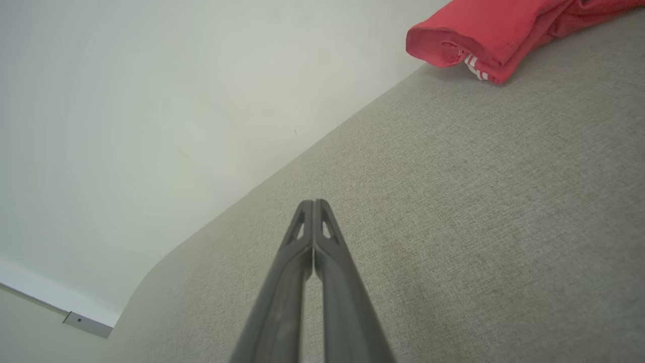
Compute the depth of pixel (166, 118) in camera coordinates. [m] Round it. Approximately 0.59 m
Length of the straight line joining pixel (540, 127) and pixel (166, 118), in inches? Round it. Approximately 27 in
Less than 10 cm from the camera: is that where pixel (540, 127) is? No
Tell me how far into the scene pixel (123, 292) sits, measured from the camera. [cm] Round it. Approximately 97 cm
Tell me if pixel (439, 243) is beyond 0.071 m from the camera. Yes
